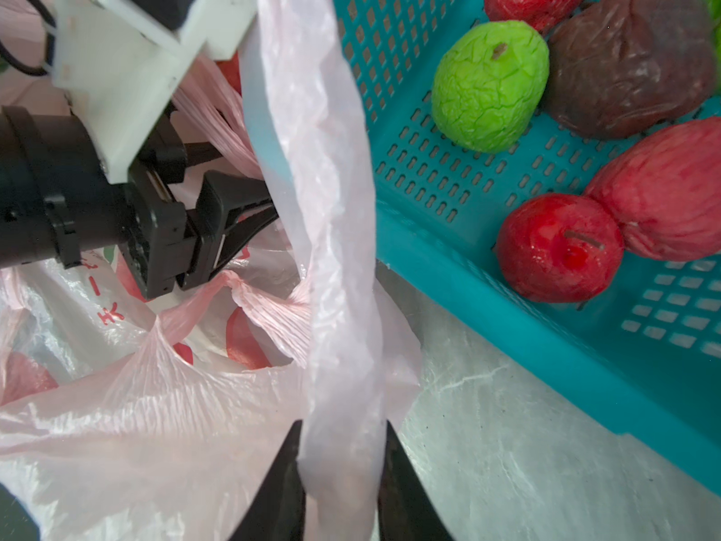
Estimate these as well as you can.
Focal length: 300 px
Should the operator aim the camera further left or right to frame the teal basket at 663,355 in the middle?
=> right
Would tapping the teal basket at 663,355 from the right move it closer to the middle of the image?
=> yes
